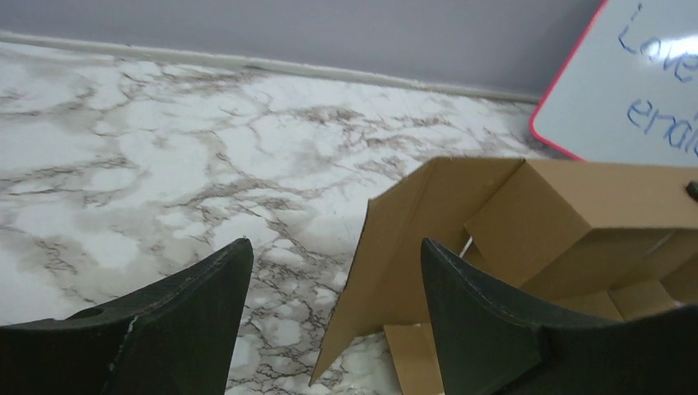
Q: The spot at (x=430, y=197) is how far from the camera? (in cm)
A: approximately 21.2 cm
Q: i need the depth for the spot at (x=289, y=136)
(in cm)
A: approximately 41.9 cm
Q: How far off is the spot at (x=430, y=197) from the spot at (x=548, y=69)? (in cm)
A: approximately 59.3 cm
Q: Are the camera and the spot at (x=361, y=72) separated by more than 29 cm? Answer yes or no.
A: yes
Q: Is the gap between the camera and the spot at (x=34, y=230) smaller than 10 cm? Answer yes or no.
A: no
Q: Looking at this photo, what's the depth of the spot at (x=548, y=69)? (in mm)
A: approximately 653 mm
